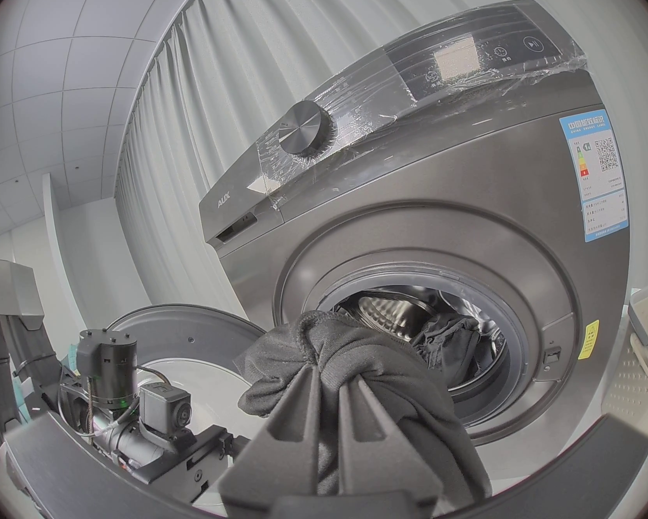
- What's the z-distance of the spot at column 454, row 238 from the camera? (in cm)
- approximately 17.3 cm
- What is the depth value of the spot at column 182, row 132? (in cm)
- approximately 108.4 cm
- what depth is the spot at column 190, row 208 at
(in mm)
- approximately 1280 mm
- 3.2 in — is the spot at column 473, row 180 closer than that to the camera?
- nope
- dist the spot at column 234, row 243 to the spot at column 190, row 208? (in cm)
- approximately 129.5 cm
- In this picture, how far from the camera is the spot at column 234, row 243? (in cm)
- approximately 33.5 cm
